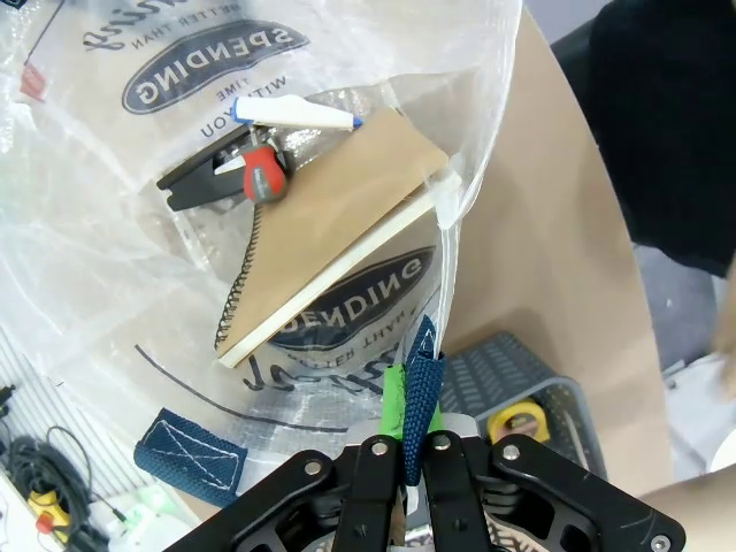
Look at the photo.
Prompt: In this picture, how far from the camera is the surface at (76, 493)? Answer in inches. Answer in a sentence.
Response: The surface at (76, 493) sits about 20 inches away.

Prompt: How far off is the surface at (553, 480) from whoever took this picture? Answer in inches. Tell me briefly.
Response: Estimated at 3 inches.

Prompt: Let me check the distance from the surface at (76, 493) to the surface at (369, 470). Answer in inches. Tell me briefly.
Response: About 27 inches, straight-line.

Prompt: Say the depth of the surface at (369, 470). Answer in inches. Tell me briefly.
Response: Depth: 3 inches.

Prompt: Between the surface at (289, 518) and the surface at (50, 478), how much farther out is the latter? Answer in inches. Tell me briefly.
Response: About 16 inches further away.

Prompt: Of the surface at (61, 495) and the surface at (589, 523), which lies nearer to the camera? Tell me briefly.
Response: Should be the surface at (589, 523).

